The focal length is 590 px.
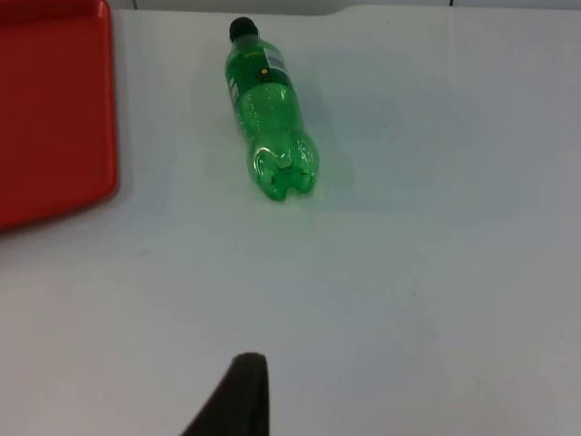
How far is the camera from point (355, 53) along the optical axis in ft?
2.172

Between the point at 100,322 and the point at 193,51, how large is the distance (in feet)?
1.166

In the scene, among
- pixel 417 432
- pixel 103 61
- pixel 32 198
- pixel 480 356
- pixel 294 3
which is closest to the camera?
pixel 417 432

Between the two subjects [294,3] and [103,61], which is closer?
[103,61]

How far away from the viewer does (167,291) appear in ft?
1.518

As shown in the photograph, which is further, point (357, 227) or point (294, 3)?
point (294, 3)

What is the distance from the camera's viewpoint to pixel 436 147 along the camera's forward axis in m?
0.555

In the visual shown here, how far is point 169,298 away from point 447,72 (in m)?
0.376

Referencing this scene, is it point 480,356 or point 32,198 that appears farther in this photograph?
point 32,198

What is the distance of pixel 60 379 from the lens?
418mm

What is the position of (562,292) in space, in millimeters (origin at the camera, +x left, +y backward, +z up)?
(-202, -444, -56)

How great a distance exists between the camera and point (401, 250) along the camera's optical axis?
0.477 metres

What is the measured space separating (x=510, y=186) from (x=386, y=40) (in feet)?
0.808

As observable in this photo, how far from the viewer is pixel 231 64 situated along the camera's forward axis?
577 millimetres

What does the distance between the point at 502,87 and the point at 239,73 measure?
0.266 meters

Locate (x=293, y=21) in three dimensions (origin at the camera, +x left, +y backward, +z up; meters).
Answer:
(-0.003, -0.711, 0.231)

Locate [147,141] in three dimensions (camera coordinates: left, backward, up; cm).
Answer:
(13.9, -58.3, 7.5)

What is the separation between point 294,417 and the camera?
0.390m

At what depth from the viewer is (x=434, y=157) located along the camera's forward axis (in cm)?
54.6

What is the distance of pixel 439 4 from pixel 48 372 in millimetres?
577

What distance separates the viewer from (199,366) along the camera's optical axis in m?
0.419

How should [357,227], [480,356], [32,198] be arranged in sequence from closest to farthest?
[480,356], [357,227], [32,198]

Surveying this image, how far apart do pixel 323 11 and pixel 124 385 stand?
516 mm
